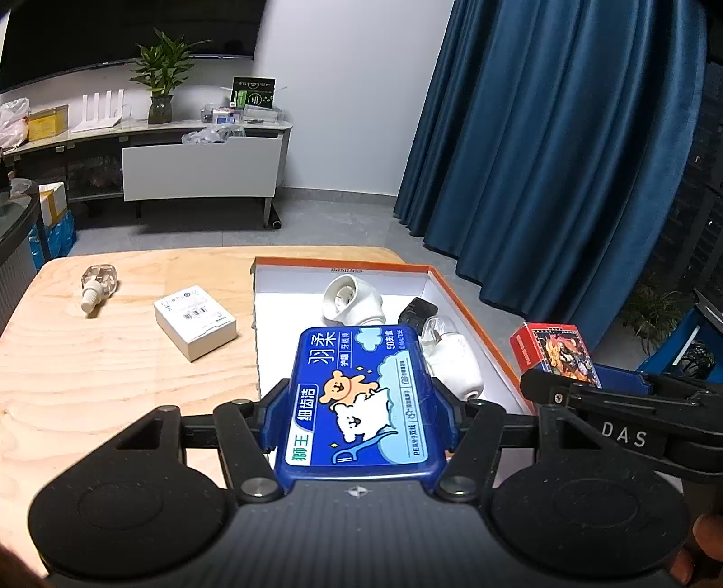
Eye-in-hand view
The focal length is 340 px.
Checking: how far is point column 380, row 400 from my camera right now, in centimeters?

12.5 cm, roughly.

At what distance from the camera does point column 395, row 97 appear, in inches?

Approximately 59.9 in.

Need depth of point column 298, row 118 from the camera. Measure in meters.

1.480 m from the camera.

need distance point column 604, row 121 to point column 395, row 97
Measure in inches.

Best guess: 43.3 in.

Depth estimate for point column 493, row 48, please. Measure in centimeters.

I'd say 102.2 cm.

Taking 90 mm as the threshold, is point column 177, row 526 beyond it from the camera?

no

